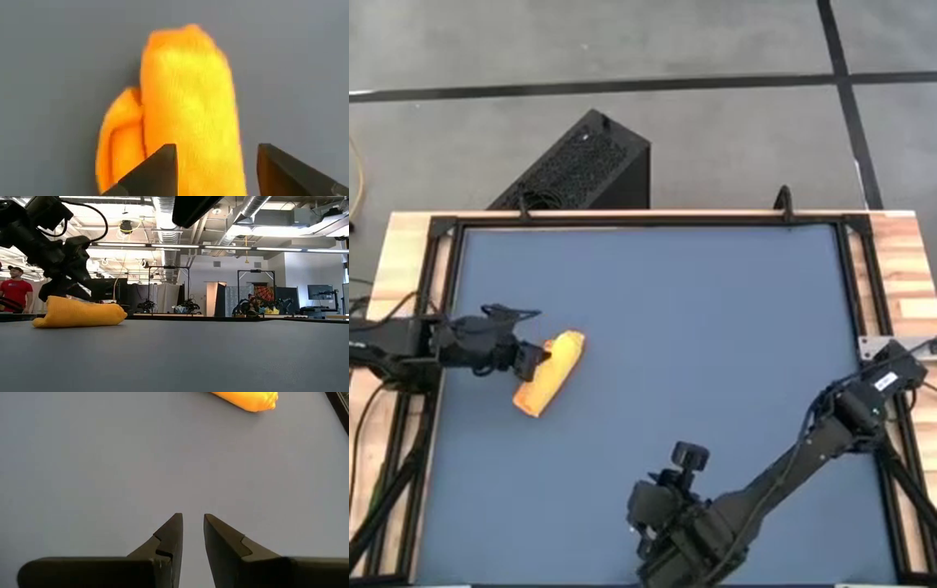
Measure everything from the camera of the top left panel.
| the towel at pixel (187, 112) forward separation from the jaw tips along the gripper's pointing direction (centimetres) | 4.7 |
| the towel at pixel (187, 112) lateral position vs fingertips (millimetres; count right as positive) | -11 |
